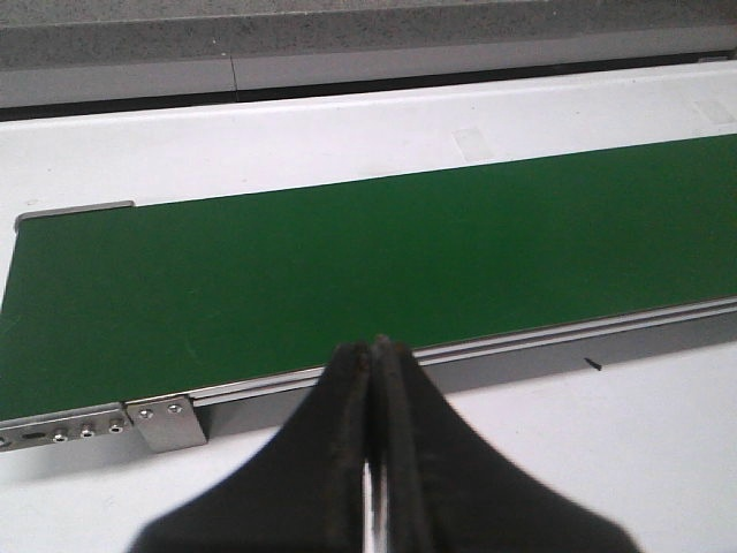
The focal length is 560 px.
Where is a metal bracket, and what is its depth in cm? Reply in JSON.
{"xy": [167, 423], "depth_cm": 33.3}
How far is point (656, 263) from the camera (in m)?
0.389
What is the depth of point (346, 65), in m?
0.586
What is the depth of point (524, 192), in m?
0.427
